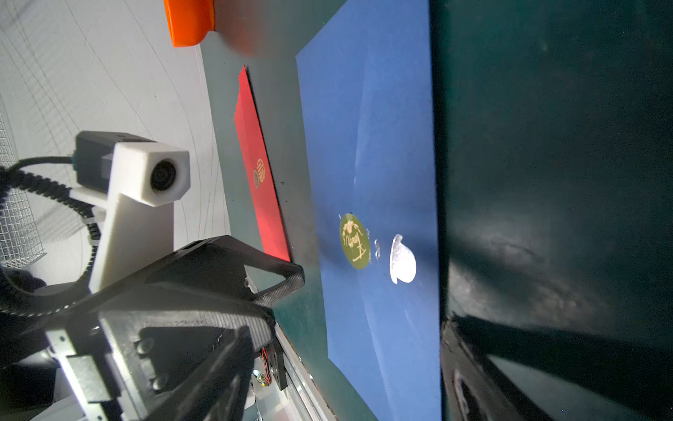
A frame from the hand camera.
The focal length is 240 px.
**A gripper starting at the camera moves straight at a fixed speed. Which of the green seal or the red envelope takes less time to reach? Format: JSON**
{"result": "the green seal"}

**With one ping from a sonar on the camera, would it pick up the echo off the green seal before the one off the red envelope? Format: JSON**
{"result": "yes"}

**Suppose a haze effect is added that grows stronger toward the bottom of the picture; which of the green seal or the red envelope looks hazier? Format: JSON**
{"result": "the green seal"}

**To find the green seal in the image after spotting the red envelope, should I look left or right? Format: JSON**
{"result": "right"}

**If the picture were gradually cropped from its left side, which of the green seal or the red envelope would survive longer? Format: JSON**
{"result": "the green seal"}

